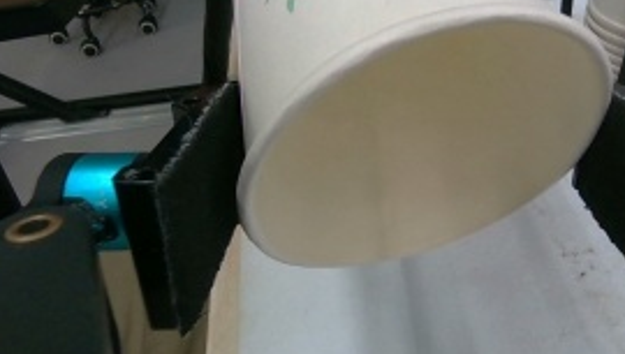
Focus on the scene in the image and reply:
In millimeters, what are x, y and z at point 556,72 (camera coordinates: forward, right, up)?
(74, 38, 16)

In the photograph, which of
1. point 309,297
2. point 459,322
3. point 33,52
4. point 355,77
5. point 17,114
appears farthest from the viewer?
point 33,52

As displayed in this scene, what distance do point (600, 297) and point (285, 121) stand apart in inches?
6.96

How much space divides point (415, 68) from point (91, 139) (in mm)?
1598

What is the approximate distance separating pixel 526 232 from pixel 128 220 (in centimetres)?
19.1

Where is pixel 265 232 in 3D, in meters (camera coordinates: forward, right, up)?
(0.091, -0.008, -0.010)

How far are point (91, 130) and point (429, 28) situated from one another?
5.381 feet

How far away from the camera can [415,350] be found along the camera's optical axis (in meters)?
0.19

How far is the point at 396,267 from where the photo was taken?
8.68 inches

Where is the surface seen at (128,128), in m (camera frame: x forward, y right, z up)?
(1.544, -0.534, 0.146)

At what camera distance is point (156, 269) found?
7.6 centimetres

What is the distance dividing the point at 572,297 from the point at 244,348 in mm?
132

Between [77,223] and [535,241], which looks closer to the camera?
[77,223]

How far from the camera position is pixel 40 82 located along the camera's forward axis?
6.054 feet

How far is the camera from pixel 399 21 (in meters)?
0.06

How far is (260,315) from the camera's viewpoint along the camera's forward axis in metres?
0.22

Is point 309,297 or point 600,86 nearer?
point 600,86

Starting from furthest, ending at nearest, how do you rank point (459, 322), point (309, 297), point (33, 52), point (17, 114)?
point (33, 52)
point (17, 114)
point (309, 297)
point (459, 322)

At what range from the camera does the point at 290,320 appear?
8.34 inches

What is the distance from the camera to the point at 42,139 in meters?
1.57

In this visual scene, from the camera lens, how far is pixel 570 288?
19.7 centimetres

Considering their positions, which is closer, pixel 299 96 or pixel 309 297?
pixel 299 96

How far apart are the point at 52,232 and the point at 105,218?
1.2 centimetres
